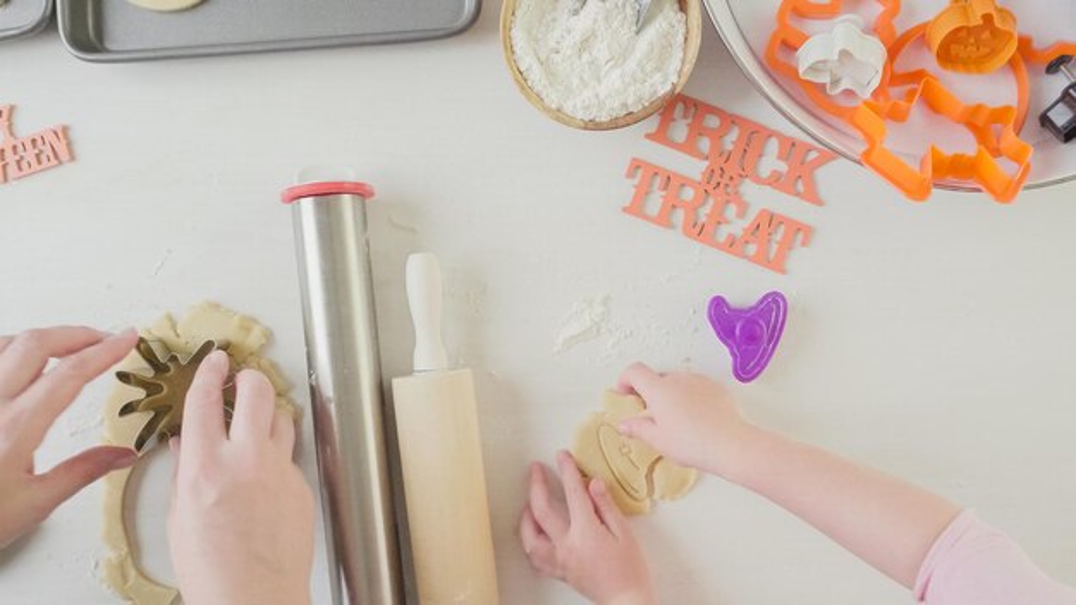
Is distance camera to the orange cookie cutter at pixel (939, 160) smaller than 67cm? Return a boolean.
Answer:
False
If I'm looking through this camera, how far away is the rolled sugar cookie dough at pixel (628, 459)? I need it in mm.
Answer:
1026mm
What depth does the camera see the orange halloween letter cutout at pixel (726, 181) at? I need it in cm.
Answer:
103.7cm
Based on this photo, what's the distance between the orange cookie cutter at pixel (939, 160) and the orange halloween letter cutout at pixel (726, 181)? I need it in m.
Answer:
0.147m
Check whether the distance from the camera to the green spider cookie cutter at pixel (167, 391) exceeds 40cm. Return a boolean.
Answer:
True
